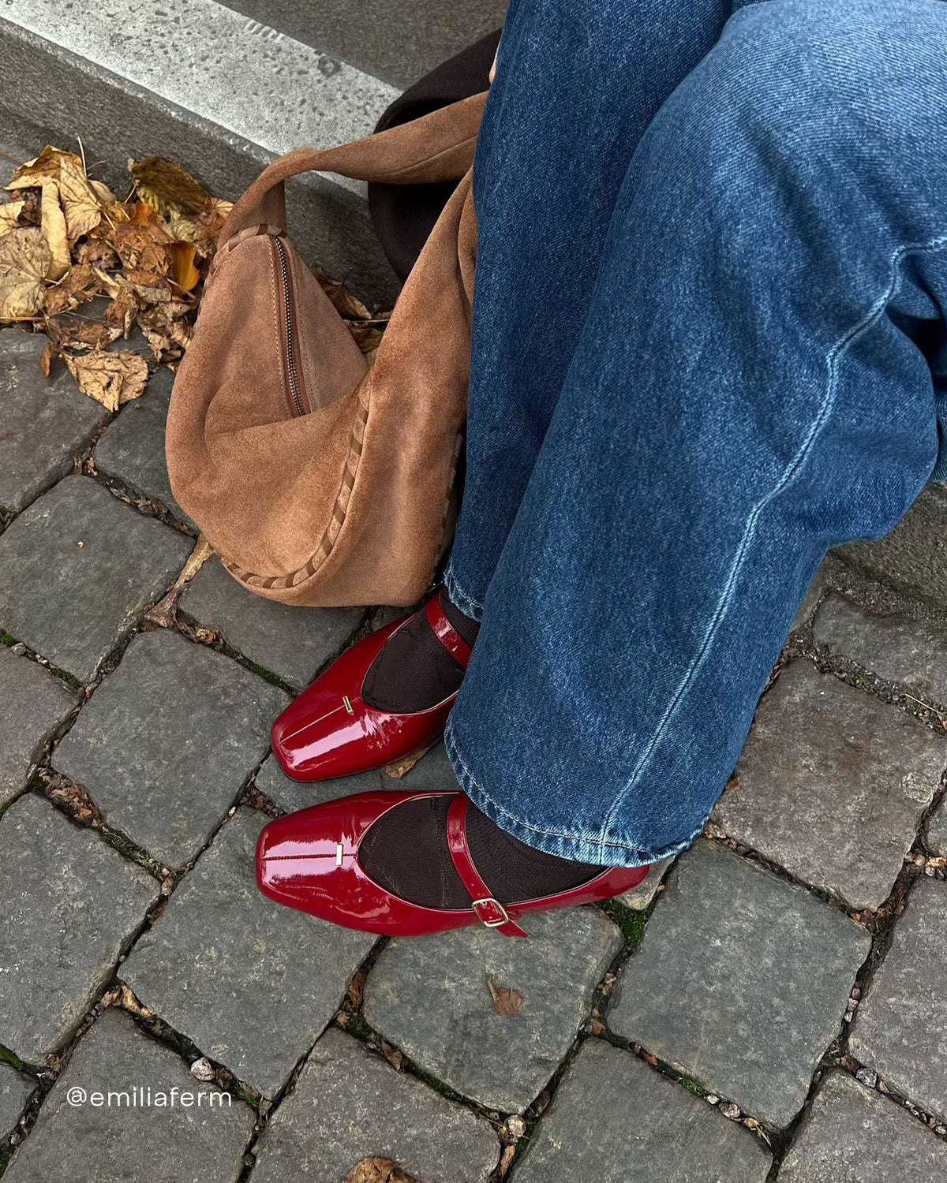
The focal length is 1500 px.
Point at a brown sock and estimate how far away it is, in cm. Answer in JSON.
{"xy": [432, 866], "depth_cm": 92.1}
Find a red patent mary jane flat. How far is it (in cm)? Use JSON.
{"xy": [360, 901], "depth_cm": 93.2}
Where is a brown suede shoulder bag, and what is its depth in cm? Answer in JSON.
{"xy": [316, 400], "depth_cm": 101.0}
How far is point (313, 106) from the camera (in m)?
1.16
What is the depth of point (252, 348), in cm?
98.4
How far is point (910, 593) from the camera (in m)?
1.06
